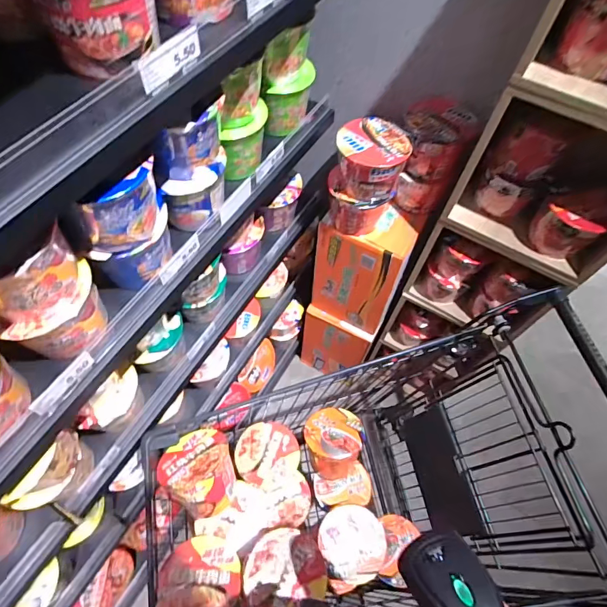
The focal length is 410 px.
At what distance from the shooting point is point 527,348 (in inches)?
69.72

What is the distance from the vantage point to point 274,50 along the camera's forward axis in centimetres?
69.3

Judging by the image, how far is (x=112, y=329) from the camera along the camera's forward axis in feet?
1.92

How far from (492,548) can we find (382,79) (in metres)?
0.99

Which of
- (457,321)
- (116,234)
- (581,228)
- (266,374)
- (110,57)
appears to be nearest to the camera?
(110,57)

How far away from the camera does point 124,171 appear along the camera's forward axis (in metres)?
0.45

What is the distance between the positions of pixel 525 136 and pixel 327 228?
44.3cm

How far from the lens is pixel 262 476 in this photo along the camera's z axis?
82.8 cm

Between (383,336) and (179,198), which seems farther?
(383,336)

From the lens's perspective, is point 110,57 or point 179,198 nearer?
point 110,57

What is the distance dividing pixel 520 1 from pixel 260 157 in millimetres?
518

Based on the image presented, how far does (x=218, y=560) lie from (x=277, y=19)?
0.84 metres

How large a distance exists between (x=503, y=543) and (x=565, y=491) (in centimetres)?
18.7

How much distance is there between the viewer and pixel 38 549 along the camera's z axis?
0.70 metres

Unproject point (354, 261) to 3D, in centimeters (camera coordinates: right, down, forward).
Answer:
(12.5, -10.5, 100.6)

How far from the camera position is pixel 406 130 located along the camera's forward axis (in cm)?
81.7

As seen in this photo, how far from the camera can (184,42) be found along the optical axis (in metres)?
0.44

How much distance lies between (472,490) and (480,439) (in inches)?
4.37

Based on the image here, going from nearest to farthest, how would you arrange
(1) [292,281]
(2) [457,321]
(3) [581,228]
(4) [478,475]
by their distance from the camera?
(3) [581,228], (4) [478,475], (2) [457,321], (1) [292,281]

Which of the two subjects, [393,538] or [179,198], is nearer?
[179,198]

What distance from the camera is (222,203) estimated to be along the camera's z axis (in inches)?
27.15

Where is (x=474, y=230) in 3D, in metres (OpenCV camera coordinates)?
(0.346, -0.147, 0.822)

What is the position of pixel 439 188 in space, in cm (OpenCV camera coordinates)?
(29.4, -25.0, 88.1)
